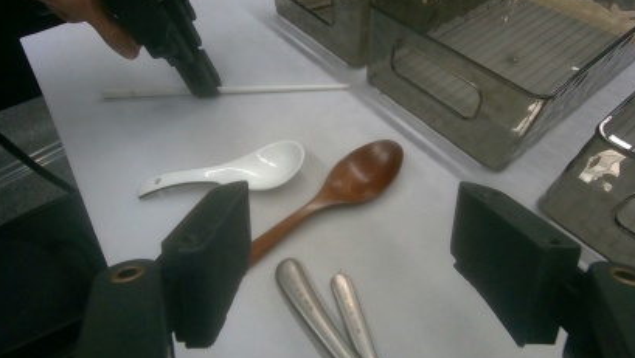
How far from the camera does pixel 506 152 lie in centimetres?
23.7

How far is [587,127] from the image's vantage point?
275mm

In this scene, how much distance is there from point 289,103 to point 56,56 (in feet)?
0.933

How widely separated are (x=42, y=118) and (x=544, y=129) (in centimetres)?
168.0

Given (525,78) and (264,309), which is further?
(525,78)

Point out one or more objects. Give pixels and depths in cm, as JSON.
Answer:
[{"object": "stick", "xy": [278, 87], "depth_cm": 32.8}]

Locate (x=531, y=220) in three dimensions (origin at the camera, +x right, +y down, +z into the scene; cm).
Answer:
(4.9, 1.0, 7.6)

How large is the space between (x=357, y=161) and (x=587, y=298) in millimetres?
189

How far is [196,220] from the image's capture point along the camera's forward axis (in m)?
0.077

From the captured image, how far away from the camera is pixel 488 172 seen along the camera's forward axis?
256 mm

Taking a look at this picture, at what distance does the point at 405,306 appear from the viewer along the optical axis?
0.673 ft

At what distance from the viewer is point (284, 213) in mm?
249

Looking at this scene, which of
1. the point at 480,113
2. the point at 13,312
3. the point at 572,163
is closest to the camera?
the point at 572,163

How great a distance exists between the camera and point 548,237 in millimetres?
69

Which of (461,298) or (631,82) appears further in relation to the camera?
(631,82)

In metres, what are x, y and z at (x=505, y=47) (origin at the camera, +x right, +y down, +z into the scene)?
(0.191, -0.134, 0.339)

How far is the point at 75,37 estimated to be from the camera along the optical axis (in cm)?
40.1

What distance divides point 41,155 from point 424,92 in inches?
57.32
